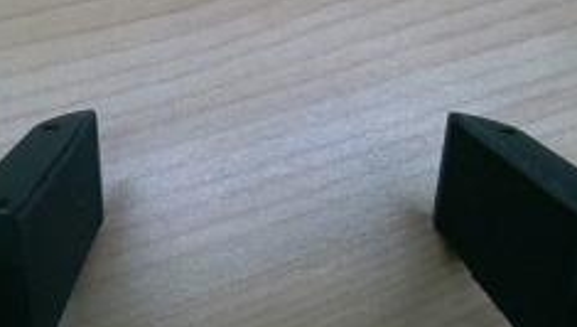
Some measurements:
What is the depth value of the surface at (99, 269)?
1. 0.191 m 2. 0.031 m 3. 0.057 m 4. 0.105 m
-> 4
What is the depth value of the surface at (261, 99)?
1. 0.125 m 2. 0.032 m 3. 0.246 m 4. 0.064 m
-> 1
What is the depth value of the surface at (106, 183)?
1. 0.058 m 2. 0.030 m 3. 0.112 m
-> 3
